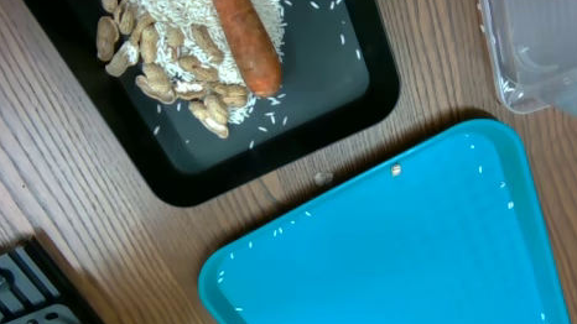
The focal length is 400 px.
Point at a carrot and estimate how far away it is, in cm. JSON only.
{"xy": [255, 57], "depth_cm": 25.5}
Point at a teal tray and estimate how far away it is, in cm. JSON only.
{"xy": [363, 296], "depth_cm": 39.1}
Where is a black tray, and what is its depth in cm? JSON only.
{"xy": [341, 87], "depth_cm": 30.0}
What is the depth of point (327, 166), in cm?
32.8
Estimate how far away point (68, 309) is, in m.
0.331
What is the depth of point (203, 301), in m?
0.361
